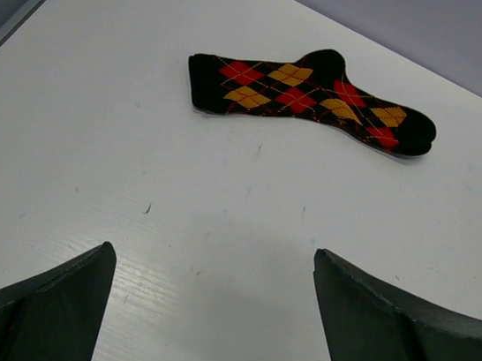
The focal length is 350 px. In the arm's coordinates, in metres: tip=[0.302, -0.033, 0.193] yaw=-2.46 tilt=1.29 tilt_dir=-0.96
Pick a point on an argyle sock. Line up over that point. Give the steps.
Argyle sock: pixel (312, 88)
Going straight down, the gripper lands at: (168, 309)
Error right in the image ≈ 0.152 m
Error up in the image ≈ 0.270 m
Image right, in the arm's axes = (cos(yaw), sin(yaw)) = (cos(-2.46), sin(-2.46)) = (-0.777, -0.630)
Image up, in the arm's axes = (-sin(yaw), cos(yaw)) = (0.630, -0.777)
Move = error right × image right + error up × image up = 0.152 × (-0.777, -0.630) + 0.270 × (0.630, -0.777) = (0.052, -0.306) m
New position = tip + move = (0.302, -0.033) + (0.052, -0.306) = (0.354, -0.339) m
Distance to move = √(0.052² + (-0.306)²) = 0.310 m
Already lined up (within 0.02 m)? 0.310 ≥ 0.02, so no
